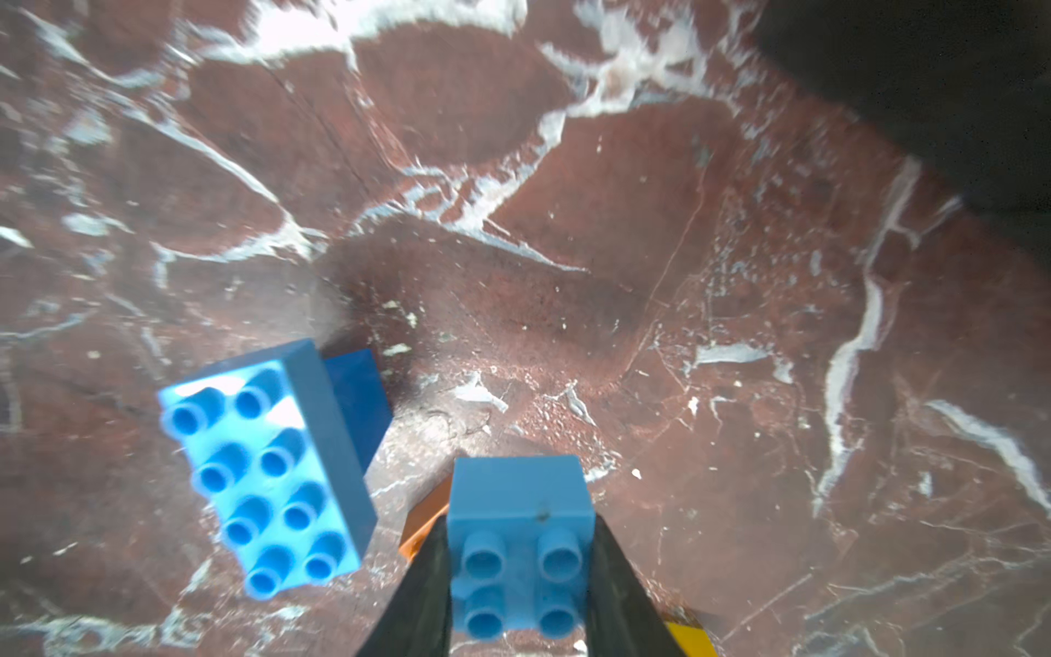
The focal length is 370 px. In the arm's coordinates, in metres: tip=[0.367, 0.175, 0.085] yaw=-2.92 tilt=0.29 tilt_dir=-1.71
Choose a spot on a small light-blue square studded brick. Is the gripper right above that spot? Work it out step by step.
Small light-blue square studded brick: pixel (521, 568)
Going straight down, the gripper lands at: (519, 533)
Error right in the image: about -0.001 m
Error up in the image: about 0.003 m
Image right, in the arm's axes = (cos(yaw), sin(yaw)) = (cos(-2.92), sin(-2.92)) = (-0.976, -0.220)
Image up, in the arm's axes = (-sin(yaw), cos(yaw)) = (0.220, -0.976)
Move = error right * image right + error up * image up = -0.001 * (-0.976, -0.220) + 0.003 * (0.220, -0.976) = (0.002, -0.003) m
Target = tip + move = (0.367, 0.175) + (0.002, -0.003) = (0.369, 0.172) m
Distance to move = sqrt(0.002^2 + (-0.003)^2) = 0.004 m
Lined up (within 0.02 m)? 0.004 < 0.02, so yes
